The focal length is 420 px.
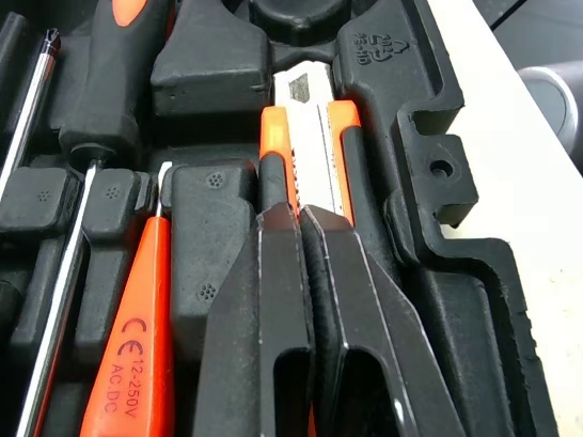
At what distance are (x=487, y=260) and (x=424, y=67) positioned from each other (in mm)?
66

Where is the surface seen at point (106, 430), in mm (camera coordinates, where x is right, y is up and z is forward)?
(-35, -40, 75)

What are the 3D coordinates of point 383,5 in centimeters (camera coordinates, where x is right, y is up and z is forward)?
(3.1, 7.3, 14.7)

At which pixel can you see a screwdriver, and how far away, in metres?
[115,62], 0.129 metres

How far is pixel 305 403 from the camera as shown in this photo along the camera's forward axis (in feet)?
0.201

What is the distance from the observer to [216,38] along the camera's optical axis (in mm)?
134

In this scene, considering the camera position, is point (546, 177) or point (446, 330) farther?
point (546, 177)

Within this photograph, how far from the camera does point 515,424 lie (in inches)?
3.13

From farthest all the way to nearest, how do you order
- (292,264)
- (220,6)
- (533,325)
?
1. (220,6)
2. (533,325)
3. (292,264)

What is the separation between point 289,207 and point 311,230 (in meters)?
0.012

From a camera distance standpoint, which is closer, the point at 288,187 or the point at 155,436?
the point at 155,436

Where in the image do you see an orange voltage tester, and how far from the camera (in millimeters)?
[135, 371], 82 millimeters

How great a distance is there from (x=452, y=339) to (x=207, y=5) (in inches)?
5.14

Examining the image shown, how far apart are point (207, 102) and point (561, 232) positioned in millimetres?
111

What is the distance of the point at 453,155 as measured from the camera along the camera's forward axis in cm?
10.8

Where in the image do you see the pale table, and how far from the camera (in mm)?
[563,254], 120 mm

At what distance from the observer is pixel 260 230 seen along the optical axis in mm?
83

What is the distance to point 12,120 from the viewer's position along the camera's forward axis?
13.3 centimetres

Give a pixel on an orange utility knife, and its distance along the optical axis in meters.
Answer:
(308, 136), 0.119 meters

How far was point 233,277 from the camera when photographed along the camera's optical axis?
0.228ft

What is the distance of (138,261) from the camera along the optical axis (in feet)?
0.326

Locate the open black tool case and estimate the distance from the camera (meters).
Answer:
(436, 170), 0.108 meters
